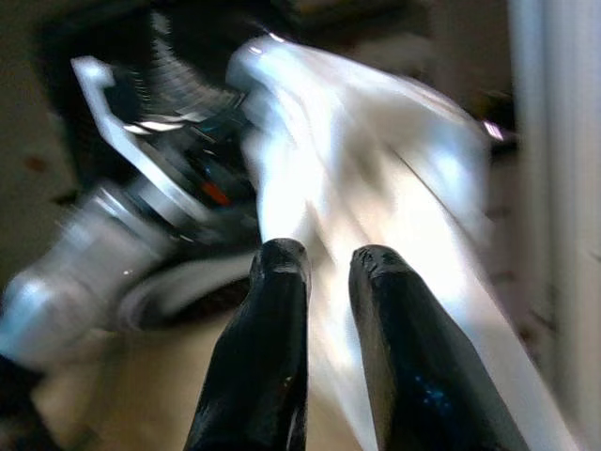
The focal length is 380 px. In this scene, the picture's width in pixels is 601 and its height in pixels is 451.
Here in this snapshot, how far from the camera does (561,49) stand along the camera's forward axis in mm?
264

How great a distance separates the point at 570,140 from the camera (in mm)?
281

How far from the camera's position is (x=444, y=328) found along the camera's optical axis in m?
0.07

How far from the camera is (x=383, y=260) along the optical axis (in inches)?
3.35

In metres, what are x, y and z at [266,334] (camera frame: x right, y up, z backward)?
(-0.005, -0.019, -0.063)

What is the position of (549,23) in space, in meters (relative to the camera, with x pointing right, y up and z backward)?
(0.180, 0.140, -0.266)

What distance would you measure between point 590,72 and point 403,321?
0.29 meters

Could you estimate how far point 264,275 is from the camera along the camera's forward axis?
0.08 m

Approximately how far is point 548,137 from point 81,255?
0.36 meters

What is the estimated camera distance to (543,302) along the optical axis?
356 mm

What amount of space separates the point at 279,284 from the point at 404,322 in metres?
0.02

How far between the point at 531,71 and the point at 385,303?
30.6 cm

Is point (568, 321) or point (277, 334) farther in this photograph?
point (568, 321)

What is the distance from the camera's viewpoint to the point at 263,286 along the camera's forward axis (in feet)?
0.24

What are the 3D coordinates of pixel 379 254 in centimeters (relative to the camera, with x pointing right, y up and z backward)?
(2.0, -0.8, -9.1)

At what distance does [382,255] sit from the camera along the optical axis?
90 mm

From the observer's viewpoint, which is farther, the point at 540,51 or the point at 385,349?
the point at 540,51

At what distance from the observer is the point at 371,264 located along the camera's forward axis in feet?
0.28

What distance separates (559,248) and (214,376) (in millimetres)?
354
